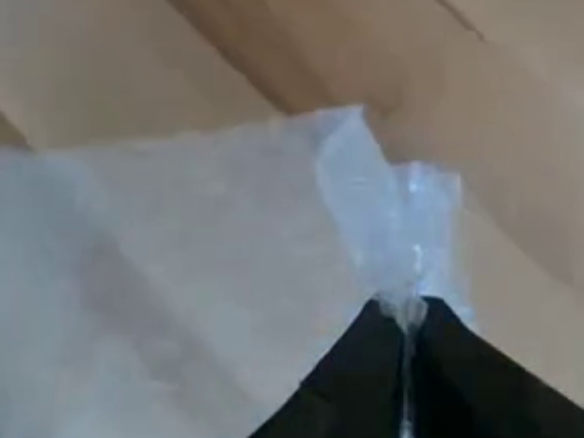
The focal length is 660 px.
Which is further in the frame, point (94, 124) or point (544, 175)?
point (94, 124)

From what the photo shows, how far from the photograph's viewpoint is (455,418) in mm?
73

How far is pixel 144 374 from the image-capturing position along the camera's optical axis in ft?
0.697

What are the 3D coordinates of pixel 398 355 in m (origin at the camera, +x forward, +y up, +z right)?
(0.083, -0.017, 0.014)

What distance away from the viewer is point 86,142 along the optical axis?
0.225 meters

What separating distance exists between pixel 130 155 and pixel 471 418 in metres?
0.173

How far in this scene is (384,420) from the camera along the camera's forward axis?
65 millimetres

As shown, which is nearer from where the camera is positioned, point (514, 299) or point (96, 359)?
point (514, 299)

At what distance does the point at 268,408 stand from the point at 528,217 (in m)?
0.095

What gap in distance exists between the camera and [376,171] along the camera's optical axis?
0.634ft

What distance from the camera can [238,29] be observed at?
210mm

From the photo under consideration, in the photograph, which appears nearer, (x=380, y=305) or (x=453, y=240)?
(x=380, y=305)

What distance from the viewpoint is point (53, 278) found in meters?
0.225

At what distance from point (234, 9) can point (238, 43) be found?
1.1 cm

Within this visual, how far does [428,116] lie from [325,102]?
32 millimetres

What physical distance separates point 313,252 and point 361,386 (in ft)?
0.411

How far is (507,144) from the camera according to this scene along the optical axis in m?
0.181

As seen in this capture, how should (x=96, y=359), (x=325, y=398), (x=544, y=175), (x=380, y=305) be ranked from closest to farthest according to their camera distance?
(x=325, y=398) < (x=380, y=305) < (x=544, y=175) < (x=96, y=359)

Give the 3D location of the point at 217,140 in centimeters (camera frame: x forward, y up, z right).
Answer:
(21.0, 2.5, -2.3)

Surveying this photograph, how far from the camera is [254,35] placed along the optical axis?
0.208 m

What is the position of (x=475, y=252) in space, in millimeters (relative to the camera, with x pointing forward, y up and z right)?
(182, -9, 52)

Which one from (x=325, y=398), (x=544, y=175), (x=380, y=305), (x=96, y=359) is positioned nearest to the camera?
(x=325, y=398)
